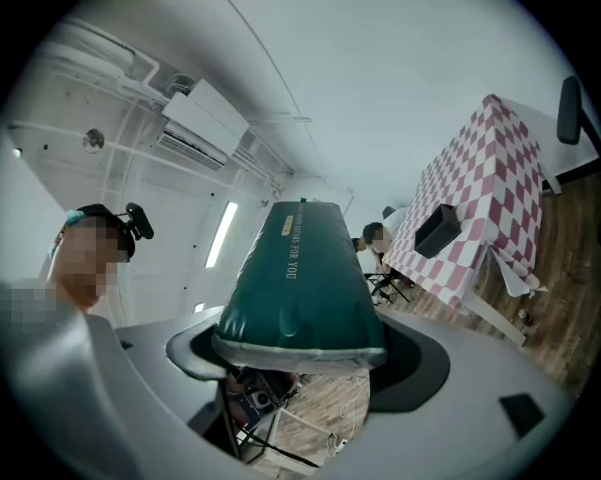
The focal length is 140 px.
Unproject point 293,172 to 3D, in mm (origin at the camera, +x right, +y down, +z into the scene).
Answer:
(-156, -1614, 3197)

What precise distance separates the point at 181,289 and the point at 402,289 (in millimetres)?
4183

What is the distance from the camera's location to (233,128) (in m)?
1.347

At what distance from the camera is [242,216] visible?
2925 mm

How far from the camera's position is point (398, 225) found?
1316 millimetres

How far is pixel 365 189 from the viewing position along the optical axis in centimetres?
236.0

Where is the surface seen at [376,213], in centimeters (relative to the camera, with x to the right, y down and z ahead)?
(157.1, -54.2, 270.2)

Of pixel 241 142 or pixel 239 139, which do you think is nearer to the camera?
pixel 239 139

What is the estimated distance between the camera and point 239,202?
2.704m

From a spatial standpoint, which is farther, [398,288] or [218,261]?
[218,261]

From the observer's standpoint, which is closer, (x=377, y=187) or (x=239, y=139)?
(x=239, y=139)

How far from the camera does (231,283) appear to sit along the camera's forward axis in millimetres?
3669

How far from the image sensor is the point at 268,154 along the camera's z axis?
2.429 meters

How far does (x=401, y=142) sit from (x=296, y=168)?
8.159 feet

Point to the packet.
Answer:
(299, 282)

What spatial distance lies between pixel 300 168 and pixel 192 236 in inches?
103.61

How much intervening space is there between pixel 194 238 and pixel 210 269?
945 millimetres

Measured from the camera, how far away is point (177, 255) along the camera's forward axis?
6.929 ft
